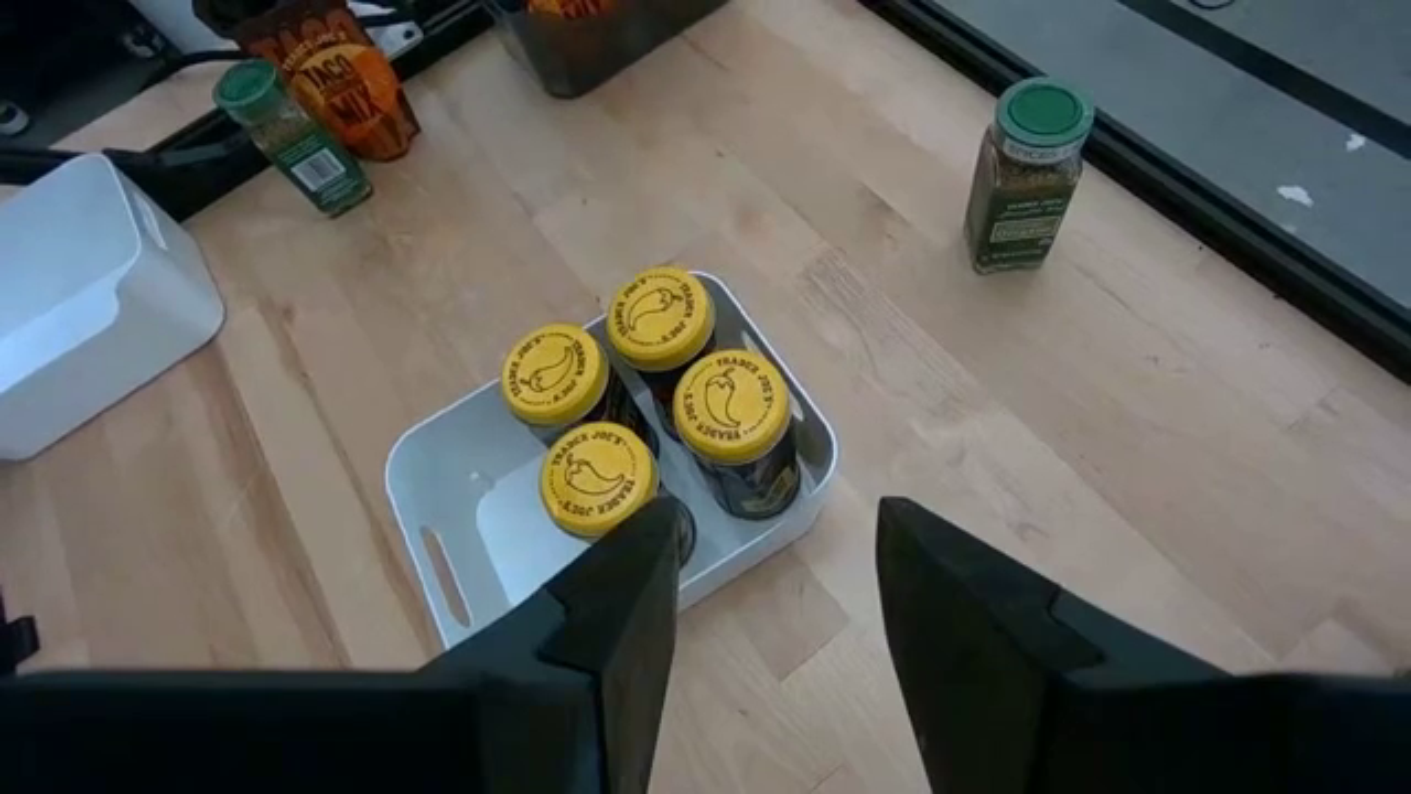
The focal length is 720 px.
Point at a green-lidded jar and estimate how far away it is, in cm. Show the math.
Pixel: (292, 135)
Endpoints: (270, 160), (311, 120)
Span in pixels = sqrt((311 - 270)**2 + (160 - 120)**2) = 57 px
Actual span ~ 3.9 cm
Depth = focal length * actual span / span in pixels = 720 * 3.9 / 57 = 49.3 cm
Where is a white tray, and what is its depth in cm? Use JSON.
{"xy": [488, 543], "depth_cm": 40.9}
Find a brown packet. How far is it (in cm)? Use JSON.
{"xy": [305, 34], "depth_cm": 48.3}
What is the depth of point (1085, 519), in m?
0.36
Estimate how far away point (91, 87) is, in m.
2.07
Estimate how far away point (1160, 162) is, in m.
0.42
